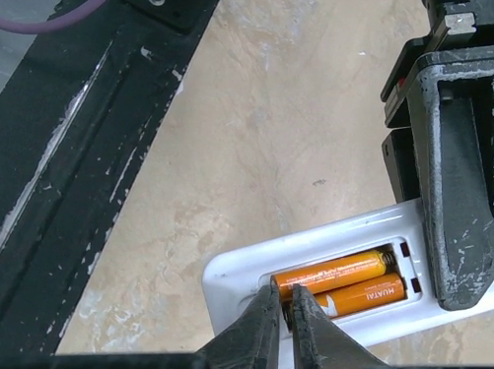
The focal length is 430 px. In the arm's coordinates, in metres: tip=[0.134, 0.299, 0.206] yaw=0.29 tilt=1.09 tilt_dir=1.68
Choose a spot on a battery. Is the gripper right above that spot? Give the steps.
Battery: pixel (340, 273)
Where the gripper would land: (204, 311)
Gap right in the image ≈ 0.020 m
Gap up in the image ≈ 0.009 m
Image right, in the arm's axes = (cos(yaw), sin(yaw)) = (cos(0.29), sin(0.29)) = (0.958, 0.286)
Image up, in the arm's axes = (-sin(yaw), cos(yaw)) = (-0.286, 0.958)
Move = gap right × image right + gap up × image up = 0.020 × (0.958, 0.286) + 0.009 × (-0.286, 0.958) = (0.017, 0.014) m
Target = tip + move = (0.134, 0.299) + (0.017, 0.014) = (0.151, 0.313) m
Length of the move = √(0.017² + 0.014²) = 0.022 m
Lined up (within 0.02 m)? 0.022 ≥ 0.02, so no
